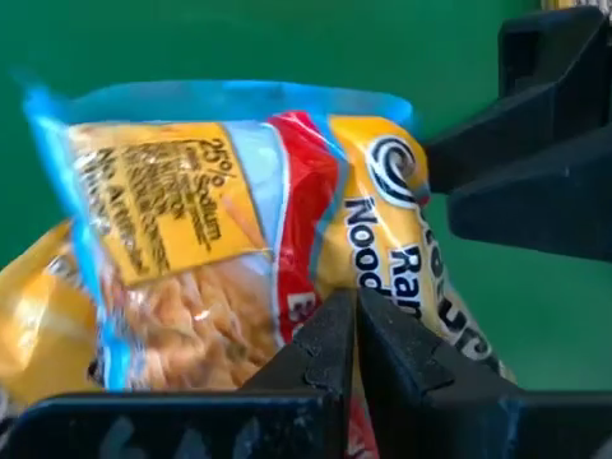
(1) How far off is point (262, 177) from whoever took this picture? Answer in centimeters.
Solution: 9.9 cm
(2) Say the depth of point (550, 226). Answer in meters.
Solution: 0.083 m
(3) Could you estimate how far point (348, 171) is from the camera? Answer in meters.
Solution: 0.105 m
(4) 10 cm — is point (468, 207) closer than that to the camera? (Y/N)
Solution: Y
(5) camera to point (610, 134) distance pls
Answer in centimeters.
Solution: 8.1 cm
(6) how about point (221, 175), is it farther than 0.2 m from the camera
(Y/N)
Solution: N
